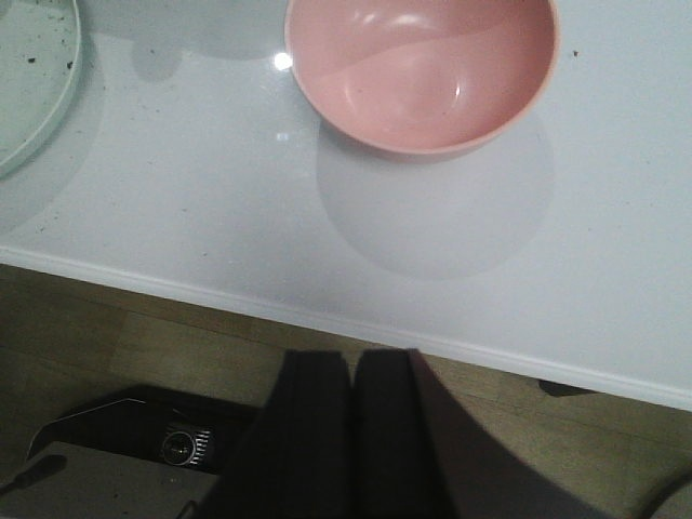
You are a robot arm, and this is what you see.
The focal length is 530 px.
| depth reading for the spot at (185, 117) (millimeters) | 321 |
| depth reading for the spot at (345, 106) (millimeters) | 303 |
| depth reading for the spot at (76, 397) (millimeters) | 1083 |
| depth reading for the spot at (465, 487) (millimeters) | 68 |
